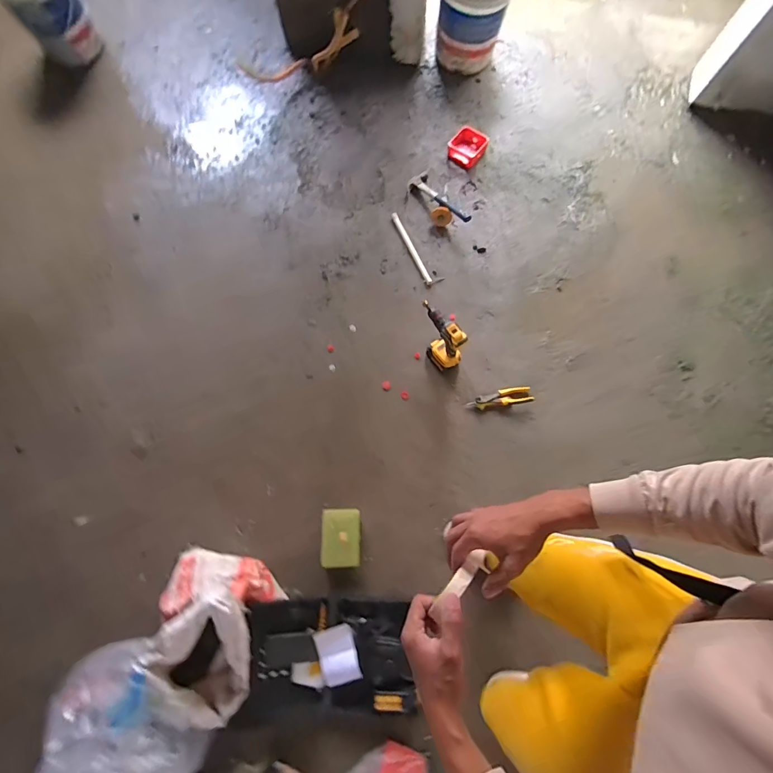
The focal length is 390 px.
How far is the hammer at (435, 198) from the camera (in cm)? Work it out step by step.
Opposite edges: (408, 182), (471, 217)
Actual span across the view ≈ 28.8 cm
Span in the image = √((471 - 408)² + (217 - 182)²) = 72 px
Depth = focal length × actual span / span in the image = 390 × 28.8 / 72 = 156.0 cm
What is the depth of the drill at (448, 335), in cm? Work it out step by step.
Opposite edges: (437, 310), (442, 371)
Actual span across the view ≈ 20.6 cm
Span in the image = √((442 - 437)² + (371 - 310)²) = 61 px
Depth = focal length × actual span / span in the image = 390 × 20.6 / 61 = 131.7 cm
